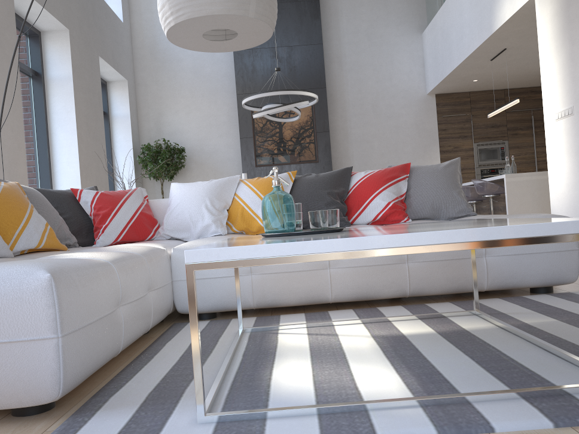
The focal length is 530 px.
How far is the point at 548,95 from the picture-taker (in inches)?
197

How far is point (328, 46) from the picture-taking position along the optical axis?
9.18 meters

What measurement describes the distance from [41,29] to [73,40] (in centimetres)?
36

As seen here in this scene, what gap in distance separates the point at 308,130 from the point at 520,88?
3.77 m

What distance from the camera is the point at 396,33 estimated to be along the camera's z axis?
918 cm

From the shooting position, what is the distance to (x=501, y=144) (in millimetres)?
9166

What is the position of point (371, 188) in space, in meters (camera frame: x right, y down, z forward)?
(0.53, -0.18, 3.44)

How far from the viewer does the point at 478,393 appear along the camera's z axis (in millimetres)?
1321

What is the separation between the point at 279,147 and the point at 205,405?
7672 mm

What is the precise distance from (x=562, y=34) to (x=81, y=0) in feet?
18.7

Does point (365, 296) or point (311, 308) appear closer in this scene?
point (365, 296)

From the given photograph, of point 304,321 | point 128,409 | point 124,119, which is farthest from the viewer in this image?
point 124,119

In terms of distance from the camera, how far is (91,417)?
1.42 metres

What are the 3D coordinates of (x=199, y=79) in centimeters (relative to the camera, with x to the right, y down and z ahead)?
(-155, -238, 918)

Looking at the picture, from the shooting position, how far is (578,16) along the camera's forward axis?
4410 mm

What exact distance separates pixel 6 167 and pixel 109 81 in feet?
14.2

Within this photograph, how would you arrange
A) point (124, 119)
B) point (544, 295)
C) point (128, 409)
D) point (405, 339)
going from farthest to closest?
1. point (124, 119)
2. point (544, 295)
3. point (405, 339)
4. point (128, 409)

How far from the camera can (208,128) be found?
9.17 meters

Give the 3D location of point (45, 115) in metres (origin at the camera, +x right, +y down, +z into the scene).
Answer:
(-2.92, -1.21, 6.36)

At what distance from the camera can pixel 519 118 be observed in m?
9.17

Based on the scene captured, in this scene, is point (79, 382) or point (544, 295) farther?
point (544, 295)

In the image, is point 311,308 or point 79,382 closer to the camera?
point 79,382

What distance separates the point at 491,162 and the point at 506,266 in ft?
22.7
